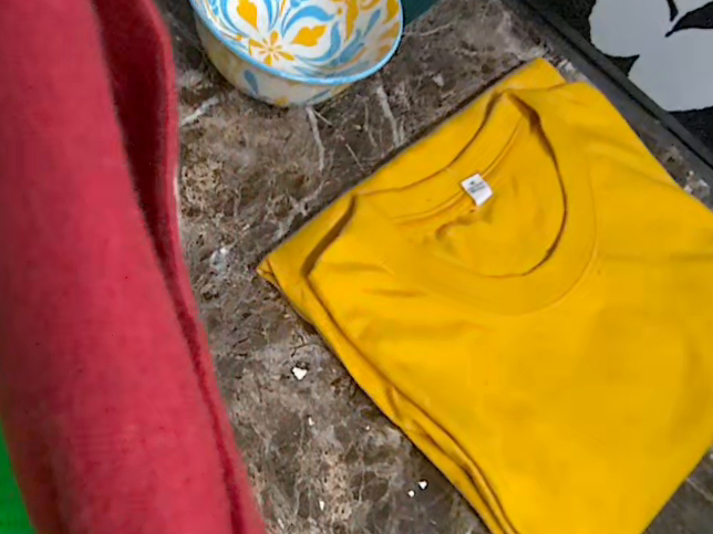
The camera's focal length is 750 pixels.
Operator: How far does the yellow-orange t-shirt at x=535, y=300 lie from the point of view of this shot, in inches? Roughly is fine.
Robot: 17
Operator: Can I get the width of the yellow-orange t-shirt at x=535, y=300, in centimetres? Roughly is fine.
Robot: 23
